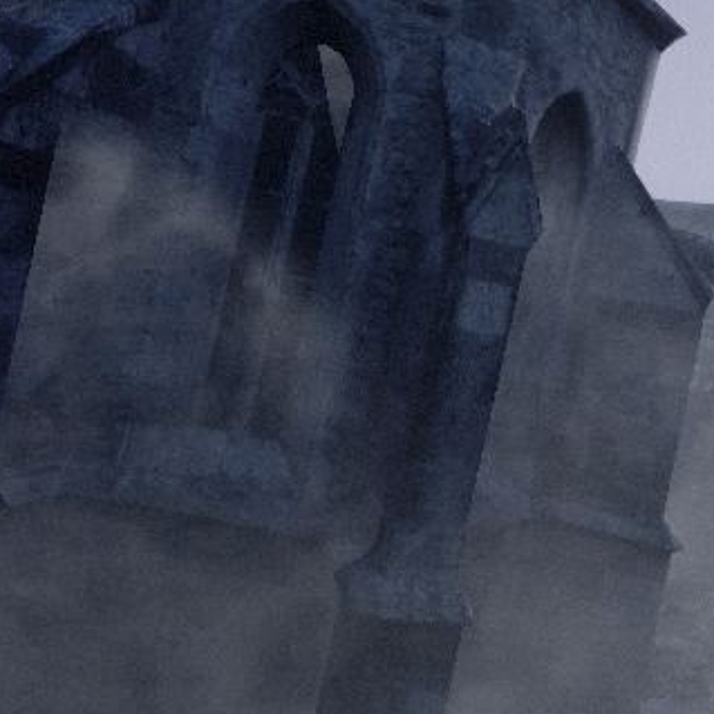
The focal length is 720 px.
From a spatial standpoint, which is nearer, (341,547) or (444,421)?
(444,421)

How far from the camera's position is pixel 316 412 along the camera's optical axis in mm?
5695

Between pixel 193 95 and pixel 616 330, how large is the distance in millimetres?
4596

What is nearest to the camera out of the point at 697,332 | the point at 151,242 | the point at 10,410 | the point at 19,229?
the point at 19,229

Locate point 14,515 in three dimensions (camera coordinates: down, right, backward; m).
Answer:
(1.04, -2.29, -5.59)

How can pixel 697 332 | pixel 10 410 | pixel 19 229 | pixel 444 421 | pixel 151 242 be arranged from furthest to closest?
1. pixel 697 332
2. pixel 151 242
3. pixel 10 410
4. pixel 19 229
5. pixel 444 421

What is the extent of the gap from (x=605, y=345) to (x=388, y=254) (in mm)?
3007

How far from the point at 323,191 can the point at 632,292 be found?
11.1ft

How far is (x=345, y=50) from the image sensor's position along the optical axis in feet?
18.9

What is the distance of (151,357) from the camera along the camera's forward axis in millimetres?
5856

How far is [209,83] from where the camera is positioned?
558 cm

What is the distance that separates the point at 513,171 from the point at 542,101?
5.92ft

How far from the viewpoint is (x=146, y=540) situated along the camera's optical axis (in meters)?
5.74

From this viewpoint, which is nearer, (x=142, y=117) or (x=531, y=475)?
(x=142, y=117)

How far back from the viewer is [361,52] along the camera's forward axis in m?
5.57

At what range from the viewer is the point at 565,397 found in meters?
7.39

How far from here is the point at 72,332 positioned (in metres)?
5.67

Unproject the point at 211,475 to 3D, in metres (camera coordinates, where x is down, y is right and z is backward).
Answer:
(0.86, -1.06, -5.92)

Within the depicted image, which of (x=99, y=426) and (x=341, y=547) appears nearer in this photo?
(x=341, y=547)

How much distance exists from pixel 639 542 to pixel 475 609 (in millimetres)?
1757

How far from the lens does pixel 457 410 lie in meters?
4.69

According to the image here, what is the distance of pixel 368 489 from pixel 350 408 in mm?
630

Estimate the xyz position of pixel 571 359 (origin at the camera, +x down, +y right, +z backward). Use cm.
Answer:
(1, 228, -735)
